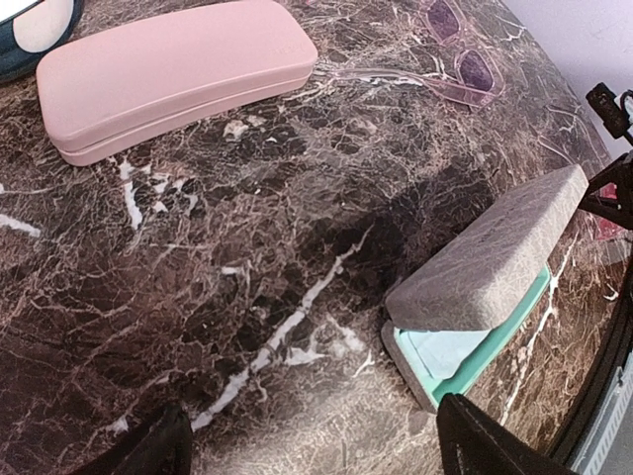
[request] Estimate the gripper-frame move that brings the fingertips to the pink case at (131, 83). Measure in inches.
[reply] Left by 3.6 in, then up by 3.9 in, then forward by 3.9 in.
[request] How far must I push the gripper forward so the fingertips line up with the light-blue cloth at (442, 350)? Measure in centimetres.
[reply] Roughly 8.2 cm.
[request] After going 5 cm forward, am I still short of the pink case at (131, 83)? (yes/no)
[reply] Yes.
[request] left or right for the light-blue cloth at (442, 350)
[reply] Right.
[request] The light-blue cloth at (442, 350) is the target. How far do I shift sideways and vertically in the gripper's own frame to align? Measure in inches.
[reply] Right by 3.1 in, then down by 2.0 in.
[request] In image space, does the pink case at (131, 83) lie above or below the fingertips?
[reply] Above.
